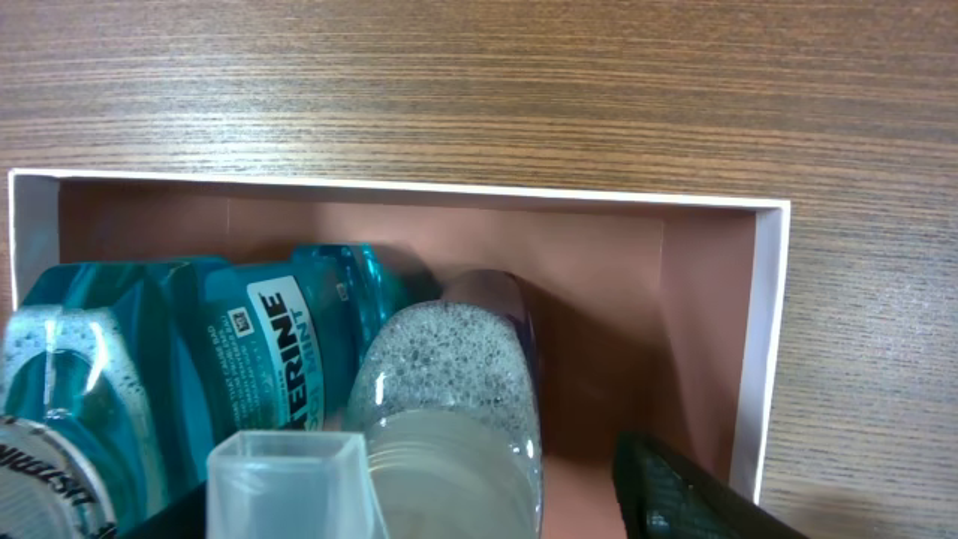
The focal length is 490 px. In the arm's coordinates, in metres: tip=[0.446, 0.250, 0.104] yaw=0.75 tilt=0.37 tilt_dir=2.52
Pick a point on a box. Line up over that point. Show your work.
Box: pixel (650, 270)
Spot straight below the gripper: (473, 446)
Gap right in the picture ~ 0.064 m
Gap up in the picture ~ 0.028 m
Picture right, in the arm's axes = (cos(yaw), sin(yaw)) = (cos(0.75), sin(0.75)) = (0.732, 0.682)
Picture up, in the arm's axes = (-sin(yaw), cos(yaw)) = (-0.682, 0.732)
Move = gap right * picture right + gap up * picture up = 0.064 * (0.732, 0.682) + 0.028 * (-0.682, 0.732) = (0.028, 0.064) m
New position = tip + move = (0.446, 0.250) + (0.028, 0.064) = (0.474, 0.314) m
Distance to move = sqrt(0.028**2 + 0.064**2) = 0.070 m
Lined up before the move (within 0.02 m)? 0.070 >= 0.02, so no
